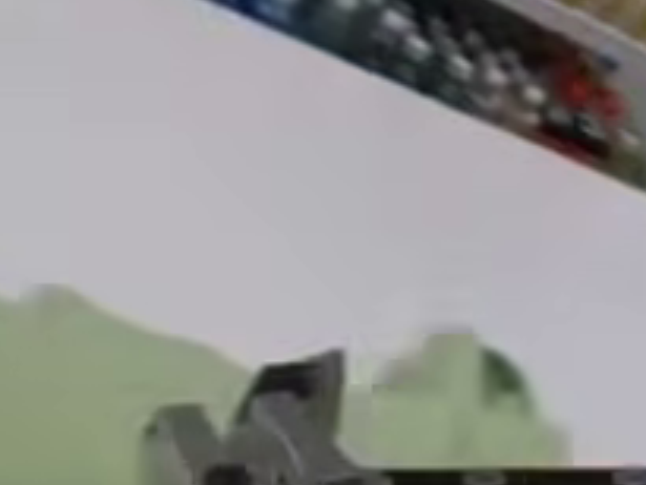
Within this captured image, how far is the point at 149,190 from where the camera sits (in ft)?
1.463

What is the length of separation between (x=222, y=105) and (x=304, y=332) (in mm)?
158

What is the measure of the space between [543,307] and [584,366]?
0.042m

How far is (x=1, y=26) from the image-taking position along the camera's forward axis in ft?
1.587

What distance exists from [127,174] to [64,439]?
0.150 meters

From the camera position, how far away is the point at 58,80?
47.7 centimetres

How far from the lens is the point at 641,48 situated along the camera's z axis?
1545 millimetres

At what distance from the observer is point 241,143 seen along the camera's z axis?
20.35 inches

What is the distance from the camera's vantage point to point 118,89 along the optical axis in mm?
497

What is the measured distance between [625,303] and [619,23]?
1.053m

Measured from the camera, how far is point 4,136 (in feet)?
1.391

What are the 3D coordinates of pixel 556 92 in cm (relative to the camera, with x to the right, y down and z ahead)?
(37.5, -23.9, 162.2)

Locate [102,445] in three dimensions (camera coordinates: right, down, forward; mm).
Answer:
(-64, 59, 332)

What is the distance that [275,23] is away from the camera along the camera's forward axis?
4.640ft

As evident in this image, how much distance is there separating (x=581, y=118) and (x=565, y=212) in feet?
3.279

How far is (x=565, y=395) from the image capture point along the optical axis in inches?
19.40

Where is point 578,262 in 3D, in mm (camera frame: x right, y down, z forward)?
(154, 12, 615)
